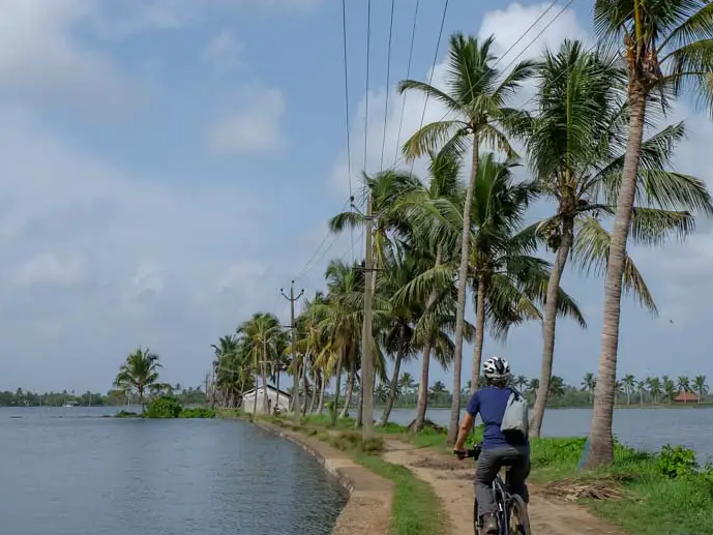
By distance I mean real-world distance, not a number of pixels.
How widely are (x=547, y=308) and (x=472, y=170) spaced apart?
4.94m

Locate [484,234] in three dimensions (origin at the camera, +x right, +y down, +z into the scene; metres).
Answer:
(4.03, -1.04, 28.87)

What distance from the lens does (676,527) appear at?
1115cm

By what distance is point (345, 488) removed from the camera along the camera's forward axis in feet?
71.8

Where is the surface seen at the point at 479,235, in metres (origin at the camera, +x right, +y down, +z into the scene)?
(3.89, -1.01, 29.01)

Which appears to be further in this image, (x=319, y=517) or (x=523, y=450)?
(x=319, y=517)

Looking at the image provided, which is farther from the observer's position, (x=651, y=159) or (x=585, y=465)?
(x=651, y=159)

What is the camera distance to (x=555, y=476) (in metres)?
17.4

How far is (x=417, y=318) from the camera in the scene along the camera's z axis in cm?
4148

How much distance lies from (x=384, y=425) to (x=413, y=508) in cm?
3186

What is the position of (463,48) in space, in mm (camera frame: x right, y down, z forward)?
(3012, -6191, 25929)

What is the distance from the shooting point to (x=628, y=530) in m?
11.5

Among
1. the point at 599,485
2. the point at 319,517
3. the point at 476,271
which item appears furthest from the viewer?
the point at 476,271

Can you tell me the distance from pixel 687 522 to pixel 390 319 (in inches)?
1275

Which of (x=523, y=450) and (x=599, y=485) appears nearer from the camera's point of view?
(x=523, y=450)

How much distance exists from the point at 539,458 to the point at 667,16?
32.6 feet

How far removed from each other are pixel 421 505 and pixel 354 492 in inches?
158

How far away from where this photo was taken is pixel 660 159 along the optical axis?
2093cm

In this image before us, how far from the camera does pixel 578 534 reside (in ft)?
36.9

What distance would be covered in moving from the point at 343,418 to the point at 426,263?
23.1m

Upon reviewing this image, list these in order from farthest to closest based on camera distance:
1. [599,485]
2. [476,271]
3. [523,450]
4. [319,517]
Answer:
[476,271] → [319,517] → [599,485] → [523,450]

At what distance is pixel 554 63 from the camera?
2052cm

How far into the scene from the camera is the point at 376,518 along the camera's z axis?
14.0 meters
